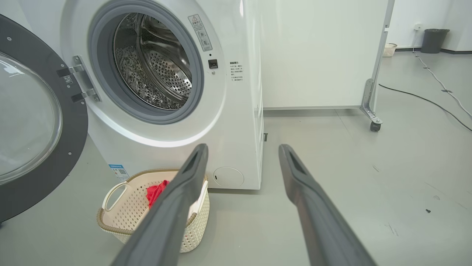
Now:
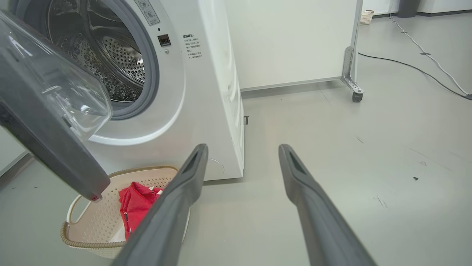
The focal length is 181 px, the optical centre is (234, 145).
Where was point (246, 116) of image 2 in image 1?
[265, 133]
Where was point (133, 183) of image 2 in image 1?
[165, 181]
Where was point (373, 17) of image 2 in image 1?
[396, 50]
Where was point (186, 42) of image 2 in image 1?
[231, 67]
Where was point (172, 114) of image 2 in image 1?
[207, 125]
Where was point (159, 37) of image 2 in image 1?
[209, 60]
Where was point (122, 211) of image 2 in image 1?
[150, 204]
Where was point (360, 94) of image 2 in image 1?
[378, 125]
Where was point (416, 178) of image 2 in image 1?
[428, 211]
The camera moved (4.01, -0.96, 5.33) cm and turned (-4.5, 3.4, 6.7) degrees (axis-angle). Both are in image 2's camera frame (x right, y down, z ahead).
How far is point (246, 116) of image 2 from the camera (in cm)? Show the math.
Match in image 1: (265, 133)
Lens distortion: small
Without the rotation = (265, 133) rotated by (4.5, -3.4, -6.7) degrees = (252, 116)
Disparity in x = 252 - 246 = 6 px, too small to triangulate
Depth by eye ≈ 97.4 cm
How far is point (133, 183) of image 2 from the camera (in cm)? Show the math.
Match in image 1: (165, 181)
Lens distortion: small
Without the rotation = (165, 181) rotated by (4.5, -3.4, -6.7) degrees = (157, 176)
Disparity in x = 157 - 133 = 24 px
Pixels from centre = 157 - 234 = -77 px
Depth = (focal length · move right - pixels from centre · move ahead) / disparity = (181 · 4.01 - (-77) · 5.33) / 24 = (725.81 - (-410.41)) / 24 = 1136.22 / 24 = 47.3 cm
